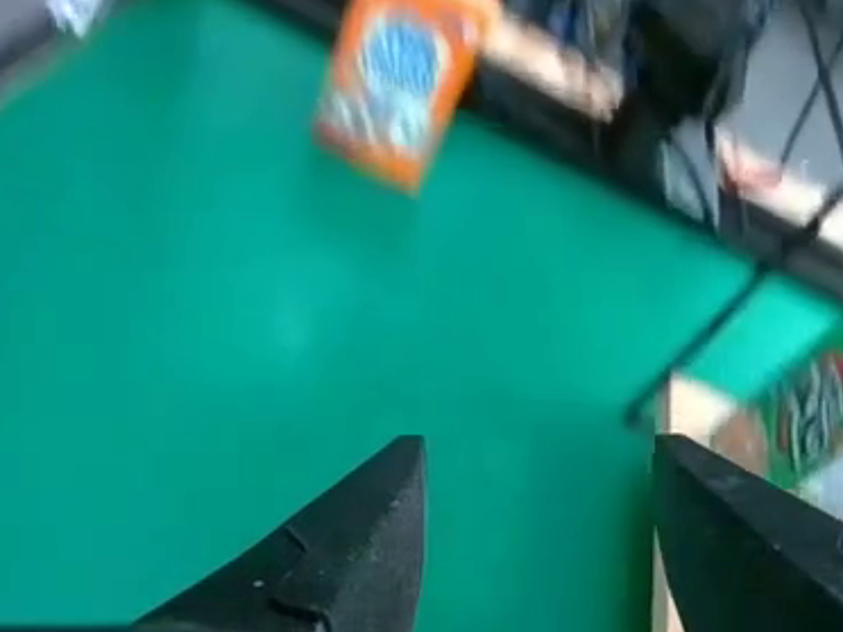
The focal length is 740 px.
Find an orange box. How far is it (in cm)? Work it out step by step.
Position in the image: (424, 12)
Endpoints: (340, 32), (463, 90)
Span in pixels = sqrt((463 - 340)**2 + (90 - 32)**2) = 136 px
Physical span ~ 7.6 cm
Distance from the camera = focal length * physical span / span in pixels = 740 * 7.6 / 136 = 41.4 cm
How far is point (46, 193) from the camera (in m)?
0.363
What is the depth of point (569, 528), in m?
0.370
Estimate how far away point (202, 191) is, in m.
0.406
